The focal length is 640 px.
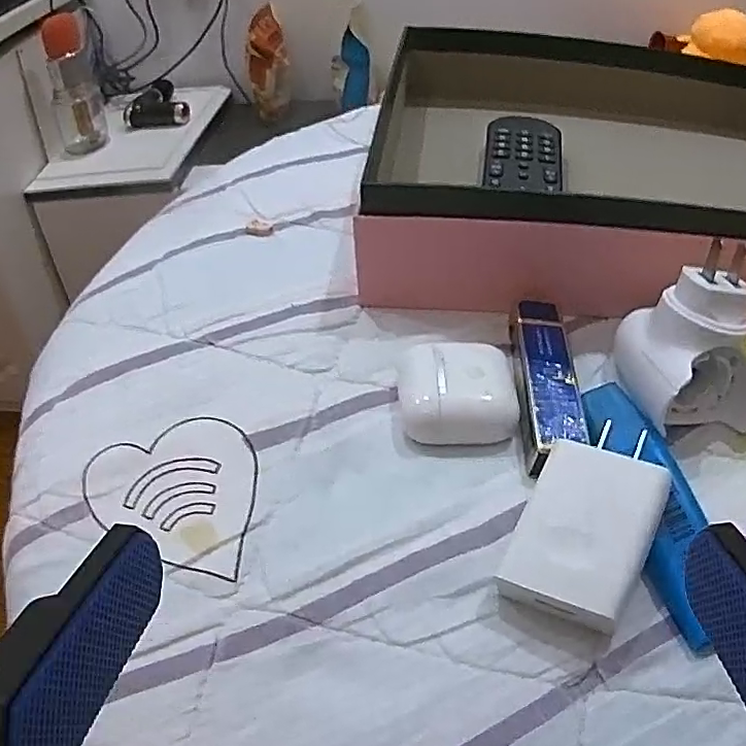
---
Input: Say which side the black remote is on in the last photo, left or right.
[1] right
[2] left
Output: 1
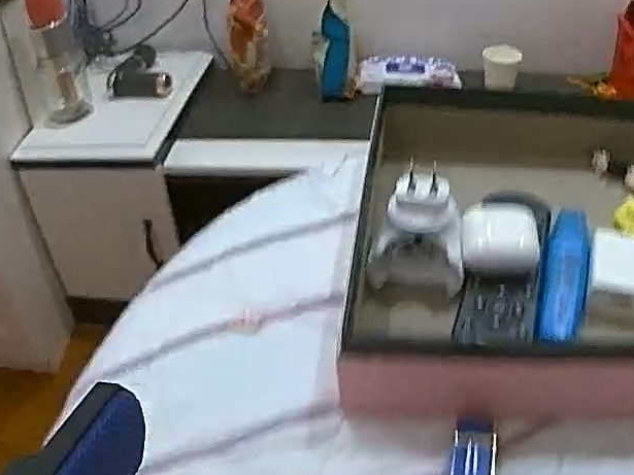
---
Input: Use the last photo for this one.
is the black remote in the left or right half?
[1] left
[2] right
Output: 2
